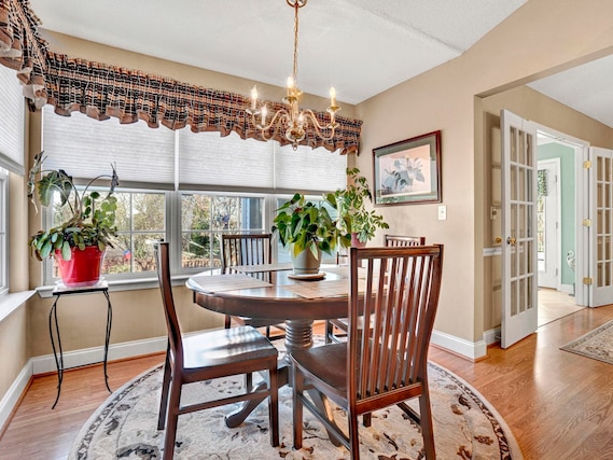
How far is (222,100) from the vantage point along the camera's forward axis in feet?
9.54

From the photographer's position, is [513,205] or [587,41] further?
[513,205]

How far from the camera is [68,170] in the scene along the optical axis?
2432 mm

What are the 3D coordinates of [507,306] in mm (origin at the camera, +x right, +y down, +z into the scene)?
(1748, 665, 2918)

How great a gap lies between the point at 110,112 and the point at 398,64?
95.2 inches

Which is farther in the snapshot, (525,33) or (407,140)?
(407,140)

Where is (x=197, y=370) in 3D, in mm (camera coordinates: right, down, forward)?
(-484, 622, 1469)

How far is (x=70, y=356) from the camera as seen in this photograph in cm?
243

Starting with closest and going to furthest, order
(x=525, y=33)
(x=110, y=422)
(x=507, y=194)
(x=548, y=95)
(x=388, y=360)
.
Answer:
(x=388, y=360)
(x=110, y=422)
(x=525, y=33)
(x=507, y=194)
(x=548, y=95)

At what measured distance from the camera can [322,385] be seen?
1387 mm

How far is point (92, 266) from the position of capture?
213cm

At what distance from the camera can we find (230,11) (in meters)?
2.26

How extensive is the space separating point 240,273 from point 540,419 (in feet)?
6.30

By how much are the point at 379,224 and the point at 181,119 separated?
2041mm

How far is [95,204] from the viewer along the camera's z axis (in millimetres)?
2598

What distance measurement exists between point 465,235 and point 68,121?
320 centimetres

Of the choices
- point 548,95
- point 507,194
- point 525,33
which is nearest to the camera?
point 525,33

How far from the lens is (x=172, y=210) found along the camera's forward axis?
9.51 ft

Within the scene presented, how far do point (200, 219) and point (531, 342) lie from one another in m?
3.27

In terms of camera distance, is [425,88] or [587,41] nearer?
[587,41]

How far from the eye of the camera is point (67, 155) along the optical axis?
95.5 inches

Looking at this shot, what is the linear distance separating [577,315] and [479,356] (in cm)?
222

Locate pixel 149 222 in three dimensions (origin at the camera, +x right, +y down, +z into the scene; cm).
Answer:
(-135, -6, 282)
